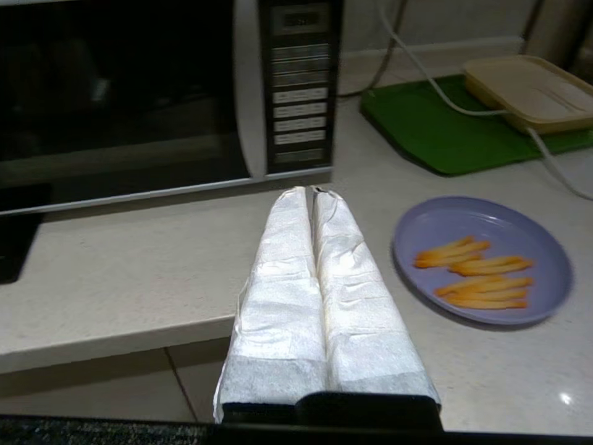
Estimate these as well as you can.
Q1. Camera-to-point at column 538, row 219 range? Roughly is fine. Reply in plain English.
A1. The camera sees the point at column 538, row 219 at a depth of 54 cm.

Q2. How far back from the point at column 564, row 372 is the point at column 418, row 246 along the optical axis? Roughly is fine. Reply in plain English.
A2. The front-to-back separation from the point at column 564, row 372 back to the point at column 418, row 246 is 10 cm.

Q3. Which one is closer up, the point at column 418, row 156 or the point at column 527, row 346? Reply in plain English.
A3. Comparing the point at column 418, row 156 and the point at column 527, row 346, the smaller distance from the camera belongs to the point at column 527, row 346.

Q4. Depth of the point at column 218, row 324 from the viewer? Roughly is fine. Reply in plain English.
A4. In this image, the depth of the point at column 218, row 324 is roughly 43 cm.

Q5. How far off is the point at column 538, row 219 from the point at column 527, row 346? Roughly is fine. Reply in plain English.
A5. The point at column 527, row 346 and the point at column 538, row 219 are 19 cm apart.

Q6. Estimate the distance between the camera and the point at column 522, row 281. Roughly is fine. Reply in plain English.
A6. Measured from the camera, the point at column 522, row 281 is 47 cm away.

